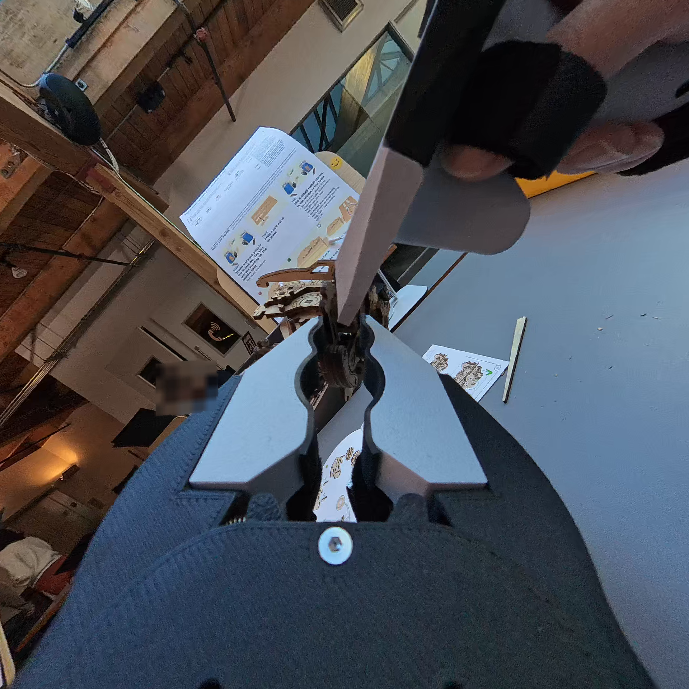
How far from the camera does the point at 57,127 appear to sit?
7.021 ft

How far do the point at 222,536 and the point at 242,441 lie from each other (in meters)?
0.024

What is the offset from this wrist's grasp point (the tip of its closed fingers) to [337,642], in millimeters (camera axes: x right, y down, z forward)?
(0, 56, -113)

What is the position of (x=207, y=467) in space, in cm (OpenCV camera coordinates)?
(-3.2, 2.9, 6.7)

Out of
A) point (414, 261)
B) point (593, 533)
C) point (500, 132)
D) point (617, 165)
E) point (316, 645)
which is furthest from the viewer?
point (414, 261)

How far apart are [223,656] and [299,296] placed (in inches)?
5.63

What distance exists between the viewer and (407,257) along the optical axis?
4614mm

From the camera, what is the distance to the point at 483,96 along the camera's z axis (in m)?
0.079

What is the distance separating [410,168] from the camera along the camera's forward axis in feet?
0.280

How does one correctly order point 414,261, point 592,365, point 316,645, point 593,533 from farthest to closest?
point 414,261 > point 592,365 > point 593,533 > point 316,645

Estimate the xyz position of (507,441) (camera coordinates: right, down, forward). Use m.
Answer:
(0.041, 0.024, 0.072)

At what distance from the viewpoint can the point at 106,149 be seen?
2544 mm

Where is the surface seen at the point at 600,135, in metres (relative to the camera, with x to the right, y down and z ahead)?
(0.085, -0.069, 0.096)

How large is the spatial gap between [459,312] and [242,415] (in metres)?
0.386

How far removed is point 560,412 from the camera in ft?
0.647

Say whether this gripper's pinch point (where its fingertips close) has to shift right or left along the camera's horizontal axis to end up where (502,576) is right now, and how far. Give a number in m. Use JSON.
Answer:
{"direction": "right", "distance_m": 0.026}

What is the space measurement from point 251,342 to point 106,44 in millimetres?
3298

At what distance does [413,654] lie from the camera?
1.55 inches

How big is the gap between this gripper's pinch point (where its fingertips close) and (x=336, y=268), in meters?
0.038

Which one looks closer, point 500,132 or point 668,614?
point 500,132

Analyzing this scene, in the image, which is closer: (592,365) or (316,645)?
(316,645)

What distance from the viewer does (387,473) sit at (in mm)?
69

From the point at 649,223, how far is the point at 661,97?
0.785ft

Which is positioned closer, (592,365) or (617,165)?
(617,165)

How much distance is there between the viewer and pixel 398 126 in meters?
0.080

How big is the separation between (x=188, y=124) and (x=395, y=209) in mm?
4773

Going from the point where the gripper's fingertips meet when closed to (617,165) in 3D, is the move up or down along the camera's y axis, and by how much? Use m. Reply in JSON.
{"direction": "up", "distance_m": 0.052}
